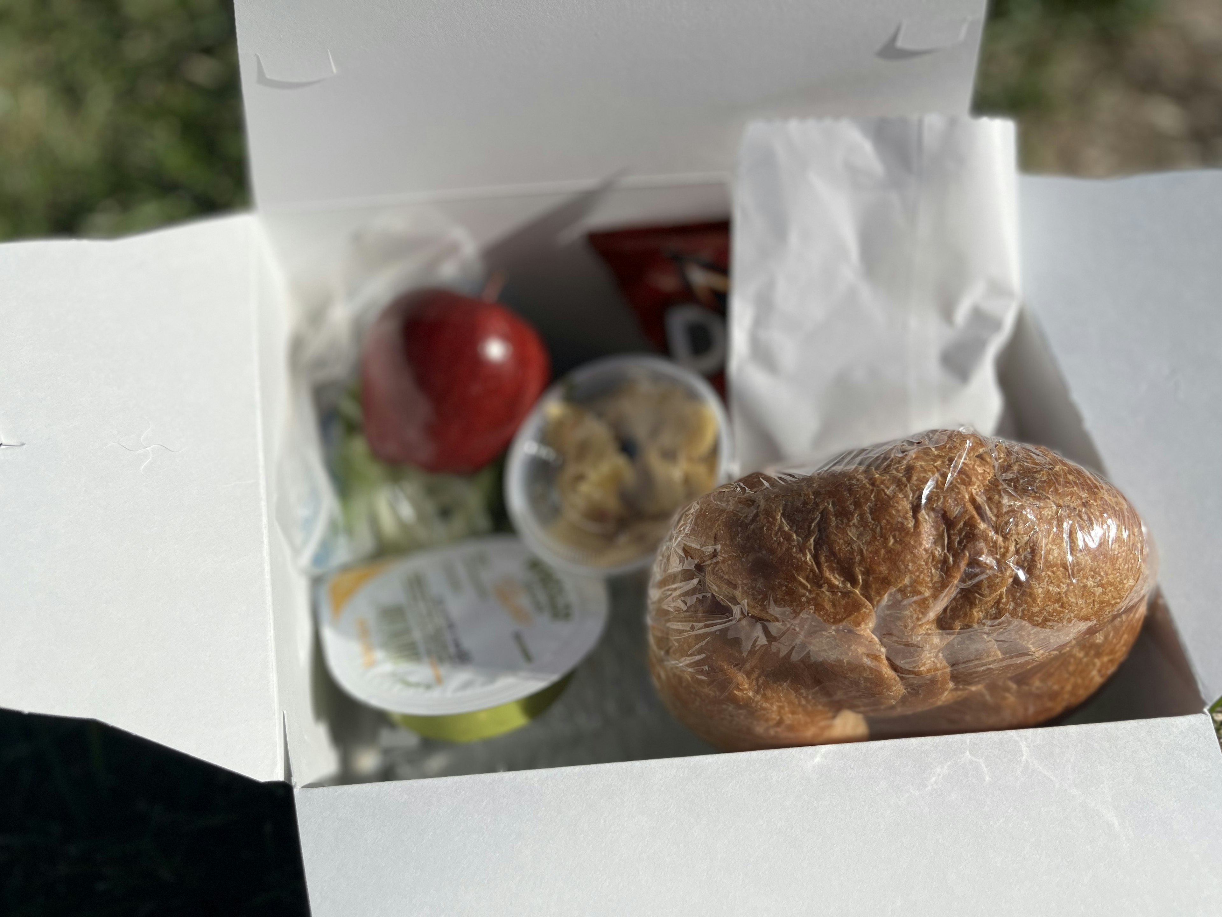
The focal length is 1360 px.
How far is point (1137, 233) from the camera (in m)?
0.45
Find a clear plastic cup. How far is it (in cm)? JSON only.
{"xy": [546, 464], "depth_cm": 48.7}
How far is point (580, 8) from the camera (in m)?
0.43
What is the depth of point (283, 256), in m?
0.50
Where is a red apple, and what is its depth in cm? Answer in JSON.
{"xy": [449, 380], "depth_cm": 47.2}
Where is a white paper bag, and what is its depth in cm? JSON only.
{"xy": [868, 281], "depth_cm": 45.6}
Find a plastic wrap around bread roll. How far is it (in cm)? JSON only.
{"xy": [895, 596], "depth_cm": 35.3}
